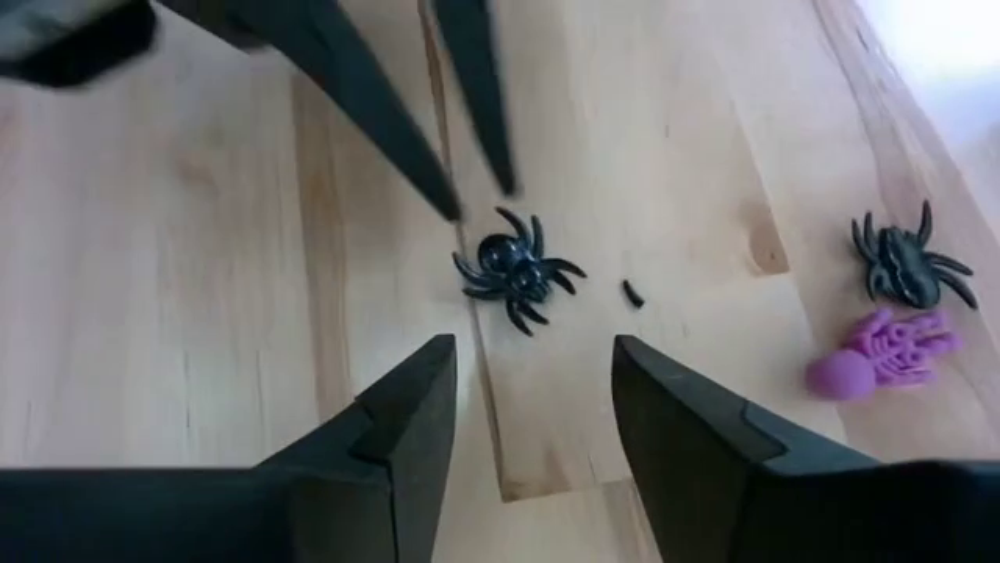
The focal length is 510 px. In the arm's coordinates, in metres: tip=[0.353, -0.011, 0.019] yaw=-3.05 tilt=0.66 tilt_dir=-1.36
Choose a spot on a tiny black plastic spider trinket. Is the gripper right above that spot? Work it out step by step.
Tiny black plastic spider trinket: at (516, 276)
Where the gripper would land: (542, 376)
Error right in the picture ≈ -0.007 m
Error up in the picture ≈ 0.026 m
Picture right, in the arm's axes = (cos(yaw), sin(yaw)) = (cos(-3.05), sin(-3.05)) = (-0.996, -0.091)
Picture up, in the arm's axes = (-sin(yaw), cos(yaw)) = (0.091, -0.996)
Move = error right · picture right + error up · picture up = -0.007 · (-0.996, -0.091) + 0.026 · (0.091, -0.996) = (0.009, -0.025) m
Target = tip + move = (0.353, -0.011) + (0.009, -0.025) = (0.362, -0.036) m
Length of the move = √(0.009² + (-0.025)²) = 0.027 m
Lined up (within 0.02 m)? 0.027 ≥ 0.02, so no
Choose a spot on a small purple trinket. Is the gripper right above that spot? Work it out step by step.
Small purple trinket: at (883, 357)
Where the gripper would land: (542, 376)
Error right in the picture ≈ 0.081 m
Error up in the picture ≈ 0.003 m
Picture right, in the arm's axes = (cos(yaw), sin(yaw)) = (cos(-3.05), sin(-3.05)) = (-0.996, -0.091)
Picture up, in the arm's axes = (-sin(yaw), cos(yaw)) = (0.091, -0.996)
Move = error right · picture right + error up · picture up = 0.081 · (-0.996, -0.091) + 0.003 · (0.091, -0.996) = (-0.080, -0.010) m
Target = tip + move = (0.353, -0.011) + (-0.080, -0.010) = (0.273, -0.021) m
Length of the move = √((-0.080)² + (-0.010)²) = 0.081 m
Lined up (within 0.02 m)? 0.081 ≥ 0.02, so no
